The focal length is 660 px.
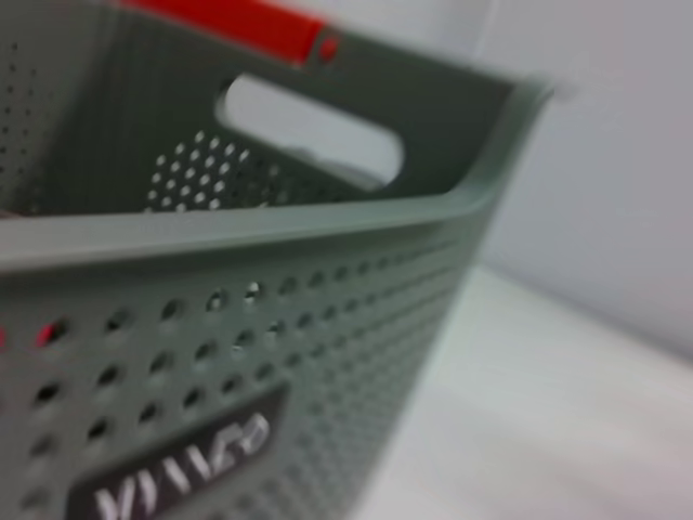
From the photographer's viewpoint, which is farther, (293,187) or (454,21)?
(454,21)

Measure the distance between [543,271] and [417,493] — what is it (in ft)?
1.53

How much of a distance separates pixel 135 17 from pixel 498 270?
53.3 centimetres

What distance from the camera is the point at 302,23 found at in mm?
321

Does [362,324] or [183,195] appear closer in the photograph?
[362,324]

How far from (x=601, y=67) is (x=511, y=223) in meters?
0.19

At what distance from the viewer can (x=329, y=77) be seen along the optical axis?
0.32 metres

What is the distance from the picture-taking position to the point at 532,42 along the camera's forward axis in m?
0.73

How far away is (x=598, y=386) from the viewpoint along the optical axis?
0.56m

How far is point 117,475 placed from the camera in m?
0.12

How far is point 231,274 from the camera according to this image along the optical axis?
0.12m

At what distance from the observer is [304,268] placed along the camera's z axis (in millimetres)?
144

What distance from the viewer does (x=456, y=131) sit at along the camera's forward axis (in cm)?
27.9

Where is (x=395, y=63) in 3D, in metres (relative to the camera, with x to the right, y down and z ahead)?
(0.025, -0.090, 0.295)

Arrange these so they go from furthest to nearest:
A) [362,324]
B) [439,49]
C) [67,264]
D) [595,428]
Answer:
1. [439,49]
2. [595,428]
3. [362,324]
4. [67,264]

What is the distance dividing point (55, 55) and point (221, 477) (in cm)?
26.6

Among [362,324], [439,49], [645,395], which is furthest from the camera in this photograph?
[439,49]

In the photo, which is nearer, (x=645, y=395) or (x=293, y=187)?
(x=293, y=187)

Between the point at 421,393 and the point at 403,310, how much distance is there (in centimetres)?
25.0

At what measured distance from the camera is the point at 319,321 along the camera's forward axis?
0.542 feet

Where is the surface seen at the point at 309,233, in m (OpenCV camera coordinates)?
(-0.006, -0.006, 0.128)

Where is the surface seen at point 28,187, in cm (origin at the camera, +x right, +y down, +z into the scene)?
(-16.8, -4.1, 36.0)

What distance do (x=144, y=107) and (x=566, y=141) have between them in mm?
509
